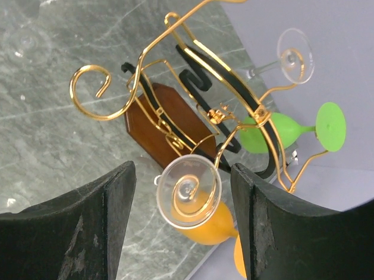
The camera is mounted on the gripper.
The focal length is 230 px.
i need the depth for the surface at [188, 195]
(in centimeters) 23.0cm
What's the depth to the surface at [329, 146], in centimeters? 34.0cm
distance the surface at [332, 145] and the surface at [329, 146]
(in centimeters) 0.8cm
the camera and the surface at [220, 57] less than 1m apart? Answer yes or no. yes
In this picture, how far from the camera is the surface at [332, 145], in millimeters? 344mm
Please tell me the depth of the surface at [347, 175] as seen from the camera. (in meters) 0.552m
